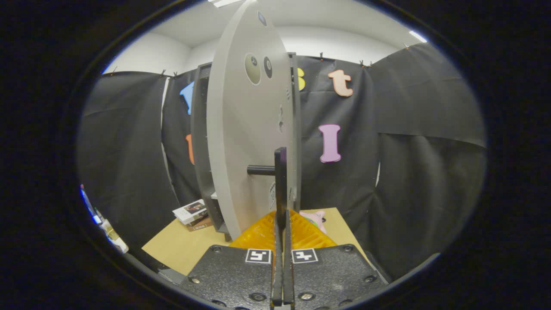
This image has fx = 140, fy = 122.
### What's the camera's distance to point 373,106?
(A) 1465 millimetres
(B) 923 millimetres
B

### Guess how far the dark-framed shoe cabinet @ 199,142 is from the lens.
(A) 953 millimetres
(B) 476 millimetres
B

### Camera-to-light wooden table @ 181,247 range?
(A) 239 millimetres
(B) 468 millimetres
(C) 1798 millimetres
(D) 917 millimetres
B

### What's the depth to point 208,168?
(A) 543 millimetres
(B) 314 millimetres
A

